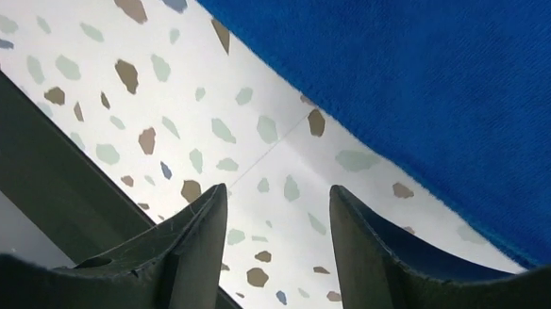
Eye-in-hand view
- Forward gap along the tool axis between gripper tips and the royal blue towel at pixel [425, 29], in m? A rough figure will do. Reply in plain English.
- Moving straight along its axis, the tool tip reaches the level of the royal blue towel at pixel [425, 29] after 0.04 m.
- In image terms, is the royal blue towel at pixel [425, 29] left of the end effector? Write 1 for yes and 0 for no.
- 0
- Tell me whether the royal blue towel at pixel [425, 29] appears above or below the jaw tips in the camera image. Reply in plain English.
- The royal blue towel at pixel [425, 29] appears above the jaw tips in the camera image.
